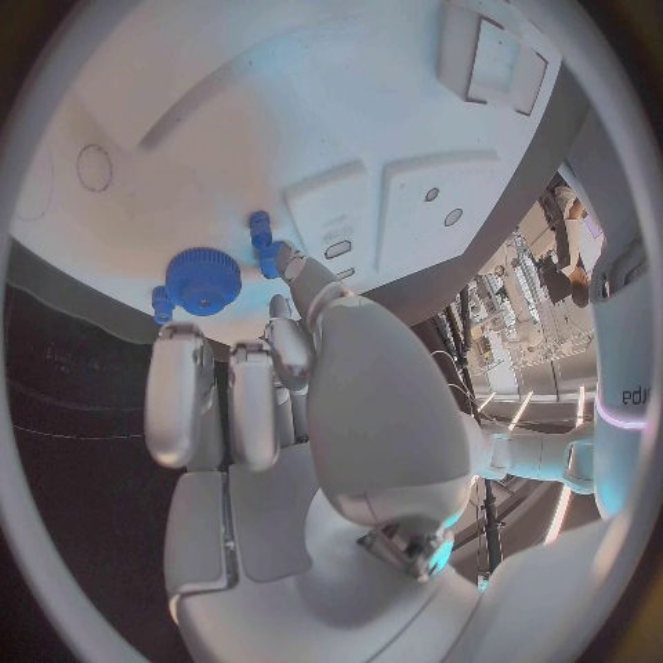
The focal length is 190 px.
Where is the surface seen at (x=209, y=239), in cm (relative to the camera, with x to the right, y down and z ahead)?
(-8.1, -5.0, 10.7)

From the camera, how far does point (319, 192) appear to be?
0.333 feet

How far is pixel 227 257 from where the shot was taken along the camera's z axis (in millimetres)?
125

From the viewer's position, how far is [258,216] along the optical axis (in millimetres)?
106

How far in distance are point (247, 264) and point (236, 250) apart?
18 millimetres

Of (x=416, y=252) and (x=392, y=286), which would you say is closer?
(x=416, y=252)

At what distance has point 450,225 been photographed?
160 millimetres

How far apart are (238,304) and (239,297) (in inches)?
0.51

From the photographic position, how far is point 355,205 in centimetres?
11.7

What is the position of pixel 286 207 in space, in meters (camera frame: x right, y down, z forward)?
(-0.026, -0.065, 0.111)

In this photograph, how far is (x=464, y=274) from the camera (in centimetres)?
33.5

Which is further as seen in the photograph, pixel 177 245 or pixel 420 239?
pixel 420 239

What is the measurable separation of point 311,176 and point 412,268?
0.604ft

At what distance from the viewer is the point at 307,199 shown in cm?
10.3

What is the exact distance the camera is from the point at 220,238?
0.363 ft

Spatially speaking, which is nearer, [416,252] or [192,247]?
[192,247]

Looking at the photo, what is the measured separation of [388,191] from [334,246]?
5.6cm
